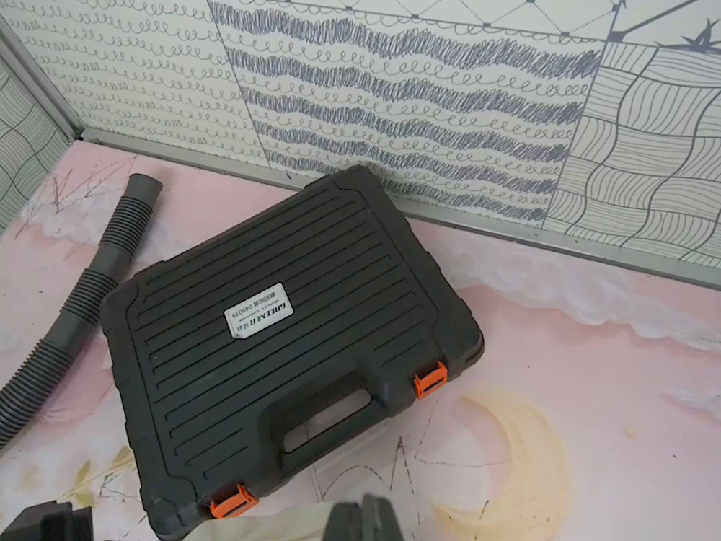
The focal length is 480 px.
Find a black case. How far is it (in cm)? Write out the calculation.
Location: (215, 395)
Edges: (126, 424), (431, 257)
Span in the image = √((431 − 126)² + (424 − 257)²) = 348 px
Actual span ≈ 35.9 cm
Depth = focal length × actual span / span in the image = 480 × 35.9 / 348 = 49.5 cm
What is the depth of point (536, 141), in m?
0.536
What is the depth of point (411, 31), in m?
0.480
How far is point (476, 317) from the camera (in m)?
0.587
